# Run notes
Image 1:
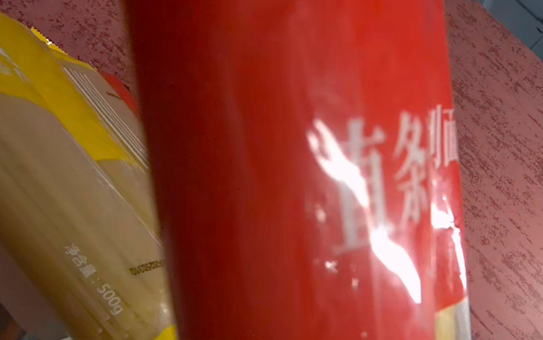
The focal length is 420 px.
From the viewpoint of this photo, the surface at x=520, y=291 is twenty-five inches away.
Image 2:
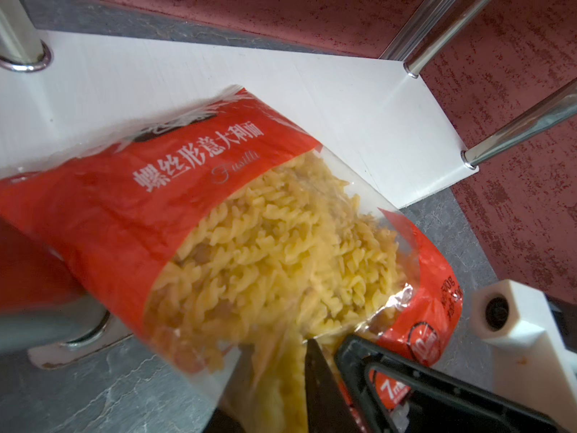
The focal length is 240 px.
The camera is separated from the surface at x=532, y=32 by fifteen inches.
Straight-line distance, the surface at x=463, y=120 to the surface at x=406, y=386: twenty inches.
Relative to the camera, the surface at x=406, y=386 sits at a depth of four inches.
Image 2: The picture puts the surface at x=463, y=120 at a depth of eighteen inches.
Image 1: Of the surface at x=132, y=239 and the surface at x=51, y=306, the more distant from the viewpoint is the surface at x=132, y=239.
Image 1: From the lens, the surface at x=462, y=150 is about twenty-eight inches away.
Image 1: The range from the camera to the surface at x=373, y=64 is two inches.
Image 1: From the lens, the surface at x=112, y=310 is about seven inches away.
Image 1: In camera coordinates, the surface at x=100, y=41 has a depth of twenty-four inches.
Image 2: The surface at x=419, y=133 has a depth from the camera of thirteen inches.
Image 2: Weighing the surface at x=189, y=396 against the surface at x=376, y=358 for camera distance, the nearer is the surface at x=376, y=358.
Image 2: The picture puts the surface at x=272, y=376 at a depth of three inches.
